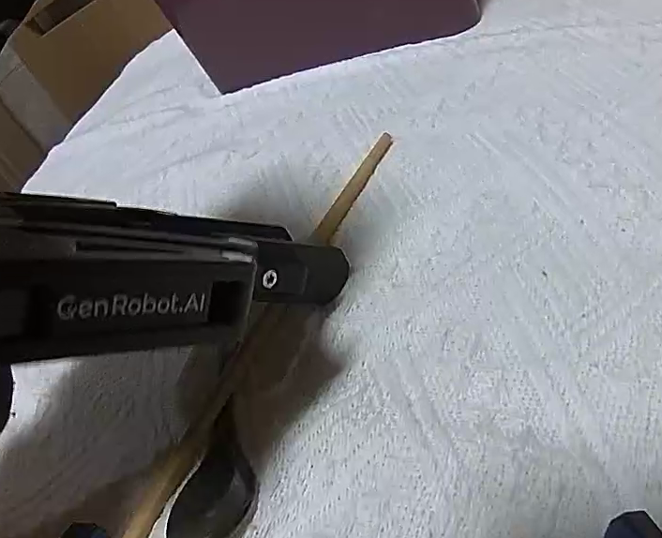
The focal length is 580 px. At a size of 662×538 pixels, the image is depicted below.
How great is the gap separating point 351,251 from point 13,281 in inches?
5.13

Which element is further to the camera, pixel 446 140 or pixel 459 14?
pixel 459 14

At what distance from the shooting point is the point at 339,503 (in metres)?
0.135

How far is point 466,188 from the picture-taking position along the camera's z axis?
0.198 metres

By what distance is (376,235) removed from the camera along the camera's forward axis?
201 millimetres

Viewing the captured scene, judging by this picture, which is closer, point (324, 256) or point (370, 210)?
point (324, 256)

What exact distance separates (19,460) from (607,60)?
30.0 centimetres

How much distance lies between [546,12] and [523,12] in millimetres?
14

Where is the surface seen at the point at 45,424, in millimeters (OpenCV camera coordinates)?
(-120, 61, 214)

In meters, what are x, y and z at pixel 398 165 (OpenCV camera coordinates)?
(0.026, -0.041, 0.226)

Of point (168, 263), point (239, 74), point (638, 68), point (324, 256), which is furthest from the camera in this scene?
point (239, 74)

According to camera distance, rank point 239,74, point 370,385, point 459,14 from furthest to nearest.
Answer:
point 239,74
point 459,14
point 370,385

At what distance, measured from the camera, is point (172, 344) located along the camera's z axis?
10.8cm

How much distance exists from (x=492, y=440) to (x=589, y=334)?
0.038 metres

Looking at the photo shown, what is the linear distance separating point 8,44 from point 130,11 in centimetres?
24.8

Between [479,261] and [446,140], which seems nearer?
[479,261]

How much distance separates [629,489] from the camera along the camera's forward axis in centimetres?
10.5

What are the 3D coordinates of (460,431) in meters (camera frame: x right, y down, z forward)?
(0.032, 0.039, 0.134)

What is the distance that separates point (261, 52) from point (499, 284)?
0.242 metres

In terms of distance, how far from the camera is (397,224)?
201mm

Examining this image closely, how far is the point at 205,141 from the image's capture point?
0.332 m

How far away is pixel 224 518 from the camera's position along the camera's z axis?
0.141m

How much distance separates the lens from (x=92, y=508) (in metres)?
0.169
